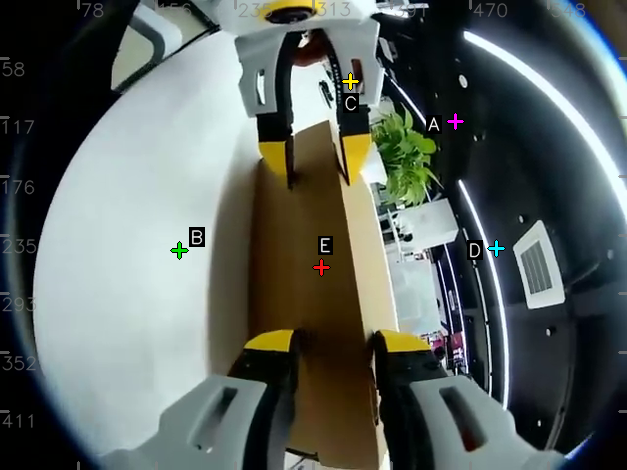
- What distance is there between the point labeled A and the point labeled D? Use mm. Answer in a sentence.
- The 3D distance between the point labeled A and the point labeled D comes to 2456 millimetres.
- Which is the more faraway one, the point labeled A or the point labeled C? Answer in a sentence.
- Between the point labeled A and the point labeled C, the object deeper in the scene is the point labeled A.
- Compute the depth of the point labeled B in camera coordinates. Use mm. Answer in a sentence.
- The picture puts the point labeled B at a depth of 115 millimetres.
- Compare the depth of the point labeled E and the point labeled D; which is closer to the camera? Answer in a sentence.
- Comparing the point labeled E and the point labeled D, the smaller distance from the camera belongs to the point labeled E.
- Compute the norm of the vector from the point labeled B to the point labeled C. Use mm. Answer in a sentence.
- A straight line from the point labeled B to the point labeled C would be 173 millimetres long.
